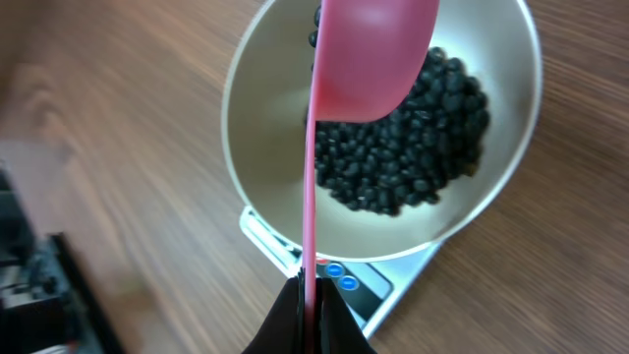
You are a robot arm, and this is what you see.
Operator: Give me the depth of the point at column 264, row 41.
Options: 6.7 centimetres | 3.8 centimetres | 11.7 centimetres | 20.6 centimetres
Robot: 20.6 centimetres
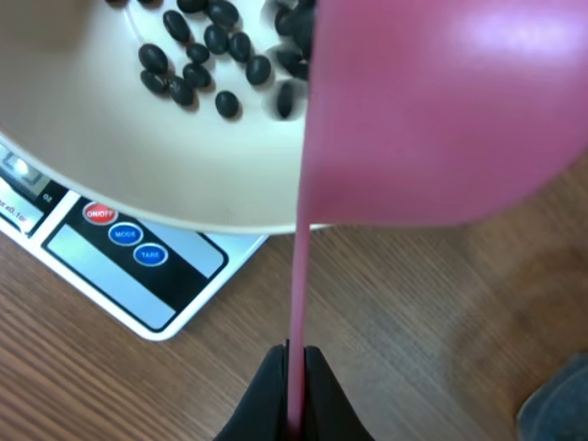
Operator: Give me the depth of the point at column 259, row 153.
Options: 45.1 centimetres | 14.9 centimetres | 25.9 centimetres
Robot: 14.9 centimetres
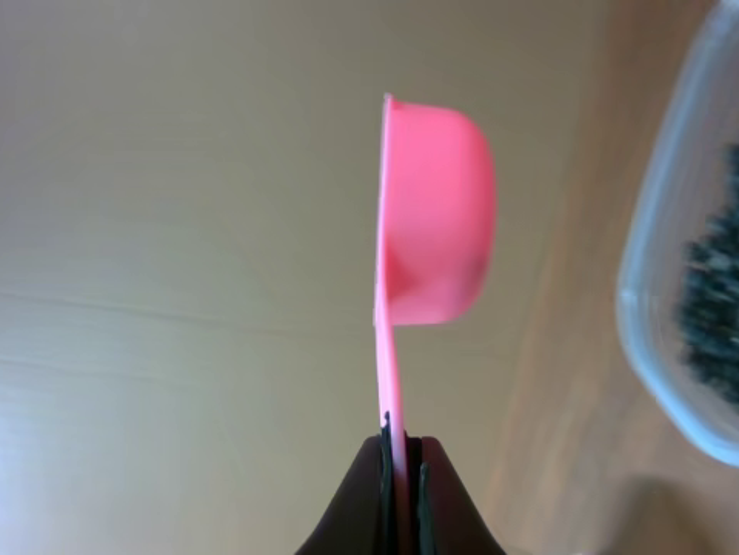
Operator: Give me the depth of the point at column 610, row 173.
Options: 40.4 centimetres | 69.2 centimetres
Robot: 40.4 centimetres
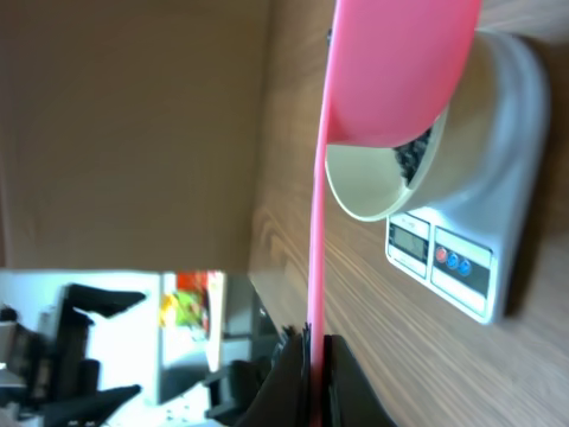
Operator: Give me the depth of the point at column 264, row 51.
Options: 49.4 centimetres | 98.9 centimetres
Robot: 98.9 centimetres
